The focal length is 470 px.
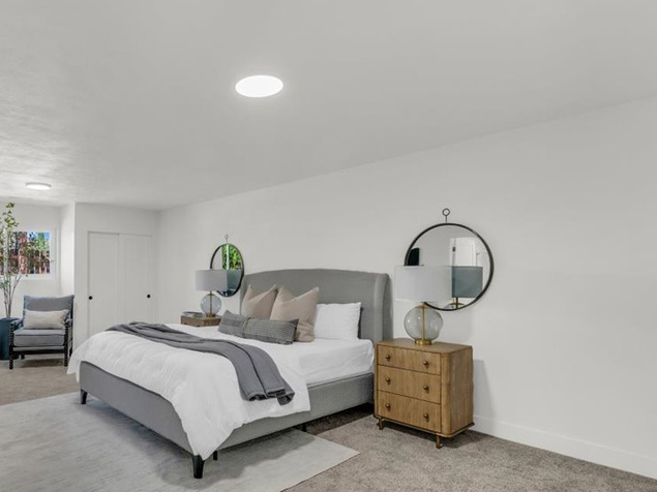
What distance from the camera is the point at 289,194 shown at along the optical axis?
554 cm

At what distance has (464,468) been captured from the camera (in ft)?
10.5

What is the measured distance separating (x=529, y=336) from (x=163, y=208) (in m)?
5.63

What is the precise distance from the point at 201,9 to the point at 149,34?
320 mm

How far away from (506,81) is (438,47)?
0.68 metres

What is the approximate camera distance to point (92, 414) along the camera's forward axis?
3.85 metres

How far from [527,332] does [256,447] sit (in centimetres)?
216

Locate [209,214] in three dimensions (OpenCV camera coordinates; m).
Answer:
(-1.73, -0.45, 6.62)

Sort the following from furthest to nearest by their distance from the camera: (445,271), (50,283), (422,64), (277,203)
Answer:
(50,283), (277,203), (445,271), (422,64)

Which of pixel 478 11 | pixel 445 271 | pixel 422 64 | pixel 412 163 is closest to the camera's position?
pixel 478 11

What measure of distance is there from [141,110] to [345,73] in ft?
4.42

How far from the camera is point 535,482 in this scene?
10.0 feet

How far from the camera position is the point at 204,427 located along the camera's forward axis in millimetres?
2791

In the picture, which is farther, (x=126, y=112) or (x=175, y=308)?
(x=175, y=308)

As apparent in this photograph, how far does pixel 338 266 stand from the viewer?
4994mm

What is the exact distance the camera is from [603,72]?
2.87 metres

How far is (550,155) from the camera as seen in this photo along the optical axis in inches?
146

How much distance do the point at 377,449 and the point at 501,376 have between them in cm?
114

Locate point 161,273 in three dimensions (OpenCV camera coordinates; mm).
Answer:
(-2784, 456, 7489)

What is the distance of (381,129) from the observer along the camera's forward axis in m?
3.70

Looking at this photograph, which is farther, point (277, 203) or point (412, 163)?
point (277, 203)

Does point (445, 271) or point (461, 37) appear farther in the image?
point (445, 271)

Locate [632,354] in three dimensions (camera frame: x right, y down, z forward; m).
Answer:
(1.87, 0.69, 3.32)
